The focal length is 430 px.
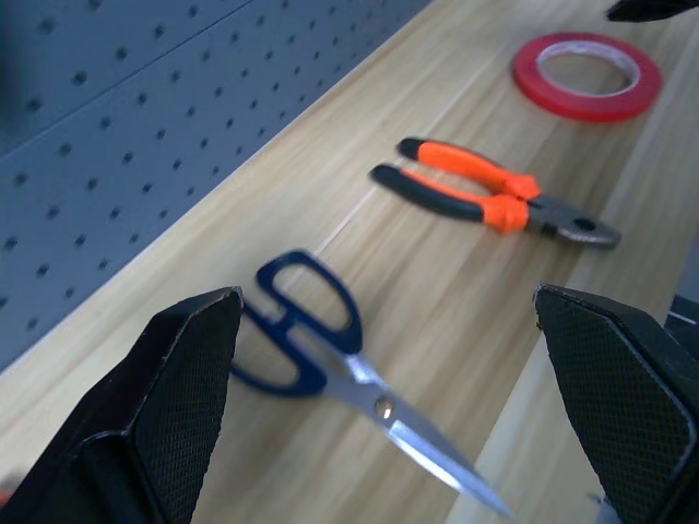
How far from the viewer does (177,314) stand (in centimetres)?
7.7

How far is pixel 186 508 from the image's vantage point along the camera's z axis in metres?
0.070

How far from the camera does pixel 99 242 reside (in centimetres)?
25.7

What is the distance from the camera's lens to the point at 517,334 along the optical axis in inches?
9.75

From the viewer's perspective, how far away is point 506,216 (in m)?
0.267

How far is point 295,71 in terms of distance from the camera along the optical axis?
13.24 inches

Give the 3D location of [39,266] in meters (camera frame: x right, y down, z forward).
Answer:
(-0.170, 0.001, 0.235)

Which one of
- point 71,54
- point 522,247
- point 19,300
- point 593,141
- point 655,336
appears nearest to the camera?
point 655,336

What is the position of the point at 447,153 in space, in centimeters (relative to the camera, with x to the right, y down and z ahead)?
(6.8, -7.7, 30.0)

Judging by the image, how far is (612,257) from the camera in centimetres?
27.1

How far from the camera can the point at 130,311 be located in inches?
10.38

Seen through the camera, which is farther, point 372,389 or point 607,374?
point 372,389

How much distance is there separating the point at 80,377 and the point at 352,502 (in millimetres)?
164

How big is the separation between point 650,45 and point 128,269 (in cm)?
48.4

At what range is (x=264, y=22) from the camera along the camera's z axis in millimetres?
282

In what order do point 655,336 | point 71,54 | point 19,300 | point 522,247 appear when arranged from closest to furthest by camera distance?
point 655,336 → point 71,54 → point 19,300 → point 522,247

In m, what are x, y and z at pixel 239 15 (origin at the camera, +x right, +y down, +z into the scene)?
(-0.067, -0.151, 0.260)

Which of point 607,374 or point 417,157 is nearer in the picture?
point 607,374

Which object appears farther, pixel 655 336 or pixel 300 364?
pixel 300 364

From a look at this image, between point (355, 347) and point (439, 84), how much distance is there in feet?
0.846

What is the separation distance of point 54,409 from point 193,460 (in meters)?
0.210

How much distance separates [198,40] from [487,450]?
271 millimetres

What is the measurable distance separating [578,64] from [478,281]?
254 mm
